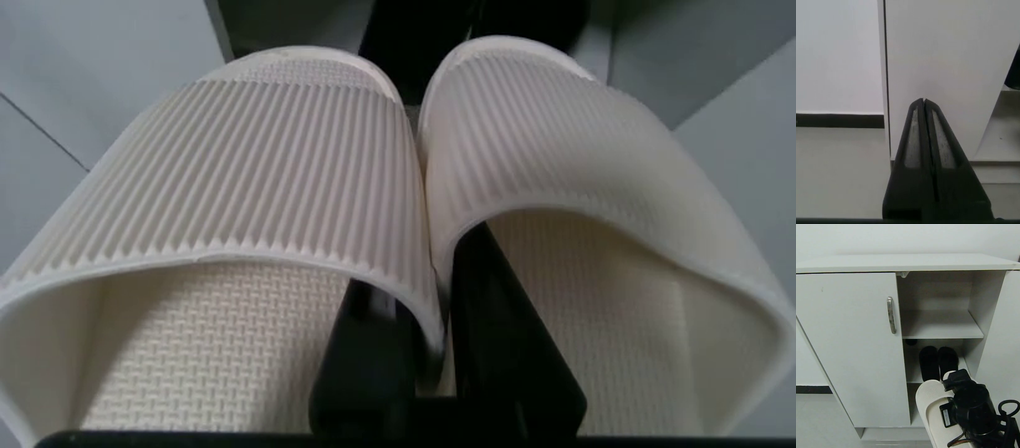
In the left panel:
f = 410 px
Q1. Does the point at (729, 82) or the point at (663, 89) sit farther from the camera?
A1. Depth comparison of the point at (729, 82) and the point at (663, 89): the farther is the point at (663, 89).

Q2. Give me the depth of the point at (762, 29). No need to be exact.
A2. Looking through the camera, the point at (762, 29) is about 26 cm away.

Q3. What's the camera depth reading for the point at (790, 76)? No need to be exact.
A3. The distance from the camera to the point at (790, 76) comes out to 23 cm.

Q4. Distance from the point at (729, 82) to the point at (247, 28)? No need to be exact.
A4. A string stretched from the point at (247, 28) to the point at (729, 82) would measure 40 cm.

Q5. Which has the lower depth value, the point at (247, 28) or the point at (680, 100)?
A5. The nearer to the camera, of the point at (247, 28) and the point at (680, 100), is the point at (680, 100).

Q6. How far does the point at (78, 59) lie from the point of view of this shot? No need to be exact.
A6. The point at (78, 59) lies at roughly 41 cm from the camera.

